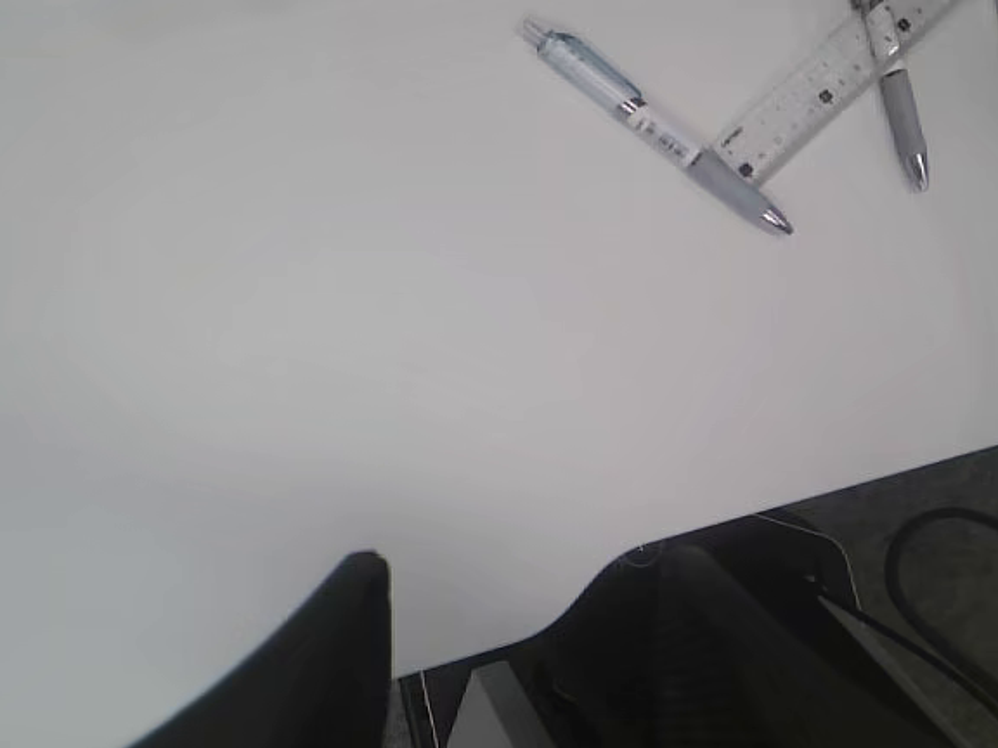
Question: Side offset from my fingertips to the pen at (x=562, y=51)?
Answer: Right: 18 mm.

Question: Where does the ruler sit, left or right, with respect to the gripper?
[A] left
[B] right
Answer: B

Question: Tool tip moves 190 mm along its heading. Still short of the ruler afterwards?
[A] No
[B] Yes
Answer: B

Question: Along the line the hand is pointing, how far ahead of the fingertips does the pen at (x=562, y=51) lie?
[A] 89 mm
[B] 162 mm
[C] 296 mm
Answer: C

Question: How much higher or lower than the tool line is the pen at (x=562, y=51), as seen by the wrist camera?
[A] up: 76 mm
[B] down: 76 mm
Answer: A

